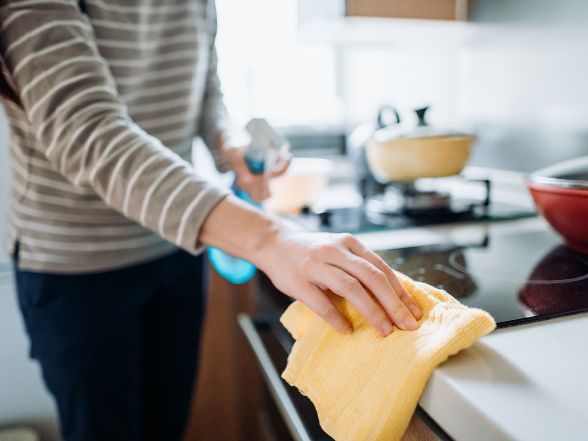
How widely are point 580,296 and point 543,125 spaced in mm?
618

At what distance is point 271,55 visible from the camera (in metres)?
1.51

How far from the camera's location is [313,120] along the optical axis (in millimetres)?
1551

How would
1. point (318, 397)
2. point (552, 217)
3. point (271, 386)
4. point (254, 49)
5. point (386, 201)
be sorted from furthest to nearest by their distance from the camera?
point (254, 49)
point (386, 201)
point (271, 386)
point (552, 217)
point (318, 397)

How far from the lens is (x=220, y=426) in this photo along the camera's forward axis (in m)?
1.22

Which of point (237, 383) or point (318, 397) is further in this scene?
point (237, 383)

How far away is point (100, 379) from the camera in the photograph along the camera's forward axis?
2.20 feet

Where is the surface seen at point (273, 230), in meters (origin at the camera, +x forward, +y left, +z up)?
(0.42, 0.02, -0.01)

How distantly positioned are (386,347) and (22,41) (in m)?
0.50

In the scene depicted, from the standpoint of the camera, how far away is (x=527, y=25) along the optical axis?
3.12ft

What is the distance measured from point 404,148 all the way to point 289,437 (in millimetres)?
622

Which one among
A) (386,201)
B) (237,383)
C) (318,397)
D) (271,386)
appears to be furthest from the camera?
(237,383)

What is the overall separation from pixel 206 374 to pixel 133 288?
0.57m

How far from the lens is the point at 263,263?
1.34 feet

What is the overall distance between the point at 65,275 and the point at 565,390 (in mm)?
642

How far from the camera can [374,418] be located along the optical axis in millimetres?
307

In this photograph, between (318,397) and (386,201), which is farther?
(386,201)

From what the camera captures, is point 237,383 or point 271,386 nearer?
point 271,386

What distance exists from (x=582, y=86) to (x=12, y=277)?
1.29 meters

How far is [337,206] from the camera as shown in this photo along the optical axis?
1055 mm

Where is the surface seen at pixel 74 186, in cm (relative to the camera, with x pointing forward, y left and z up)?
(63, 32, 5)

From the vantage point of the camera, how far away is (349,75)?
5.17 feet

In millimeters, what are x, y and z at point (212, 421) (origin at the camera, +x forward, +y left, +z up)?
(1208, 227, -563)
